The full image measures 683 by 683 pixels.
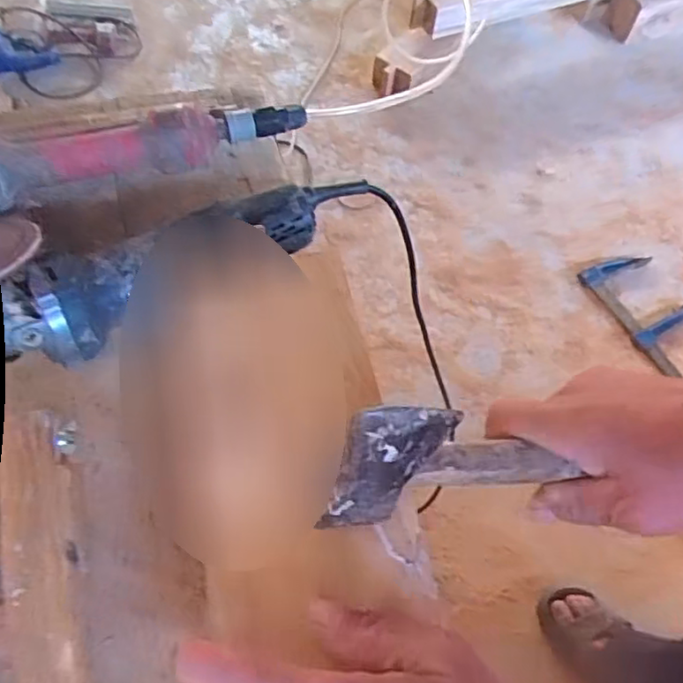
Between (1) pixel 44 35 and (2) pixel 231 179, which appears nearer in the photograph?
(2) pixel 231 179

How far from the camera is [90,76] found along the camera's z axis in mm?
1535

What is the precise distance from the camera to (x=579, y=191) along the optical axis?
154.9 centimetres

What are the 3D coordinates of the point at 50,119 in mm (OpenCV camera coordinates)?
(-263, -201, 568)

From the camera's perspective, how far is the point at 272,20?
66.49 inches

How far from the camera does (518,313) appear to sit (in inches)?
53.85

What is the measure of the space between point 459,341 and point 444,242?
0.249 m

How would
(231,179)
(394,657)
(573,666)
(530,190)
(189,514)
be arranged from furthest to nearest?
1. (530,190)
2. (573,666)
3. (231,179)
4. (189,514)
5. (394,657)

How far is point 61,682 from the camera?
1.051ft

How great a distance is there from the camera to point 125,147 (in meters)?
0.446

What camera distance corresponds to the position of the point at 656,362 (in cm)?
131.7

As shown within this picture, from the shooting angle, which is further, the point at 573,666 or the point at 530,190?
the point at 530,190

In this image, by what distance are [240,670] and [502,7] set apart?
1.680 metres

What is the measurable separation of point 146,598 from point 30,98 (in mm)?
1472

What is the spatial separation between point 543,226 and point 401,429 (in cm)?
132.3

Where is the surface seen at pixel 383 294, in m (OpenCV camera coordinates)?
(0.087, -0.099, 1.350)

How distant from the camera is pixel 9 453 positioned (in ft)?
1.125

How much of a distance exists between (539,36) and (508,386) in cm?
110.0

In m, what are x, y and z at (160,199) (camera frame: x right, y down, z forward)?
(-0.156, -0.122, 0.546)

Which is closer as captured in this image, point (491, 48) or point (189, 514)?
point (189, 514)

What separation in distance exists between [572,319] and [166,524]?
1140 millimetres

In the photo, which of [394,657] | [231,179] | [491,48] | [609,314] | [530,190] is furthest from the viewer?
[491,48]

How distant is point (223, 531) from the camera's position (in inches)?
16.15
